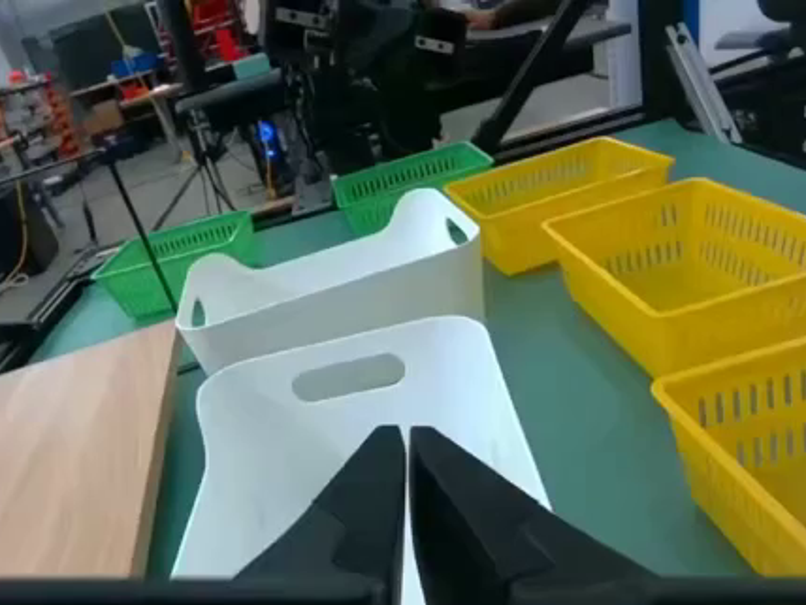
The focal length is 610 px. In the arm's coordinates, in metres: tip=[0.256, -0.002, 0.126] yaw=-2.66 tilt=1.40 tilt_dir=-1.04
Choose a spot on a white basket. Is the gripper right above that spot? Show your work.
White basket: pixel (402, 276)
Spot straight below the gripper: below the picture
Gap right in the picture ≈ -0.001 m
Gap up in the picture ≈ 0.252 m
Picture right, in the arm's axes = (cos(yaw), sin(yaw)) = (cos(-2.66), sin(-2.66)) = (-0.886, -0.463)
Picture up, in the arm's axes = (-sin(yaw), cos(yaw)) = (0.463, -0.886)
Move = gap right · picture right + gap up · picture up = -0.001 · (-0.886, -0.463) + 0.252 · (0.463, -0.886) = (0.118, -0.223) m
Goal = tip + move = (0.256, -0.002) + (0.118, -0.223) = (0.374, -0.225) m
Distance to move = √(0.118² + (-0.223)²) = 0.252 m
Lined up (within 0.02 m)? 0.252 ≥ 0.02, so no
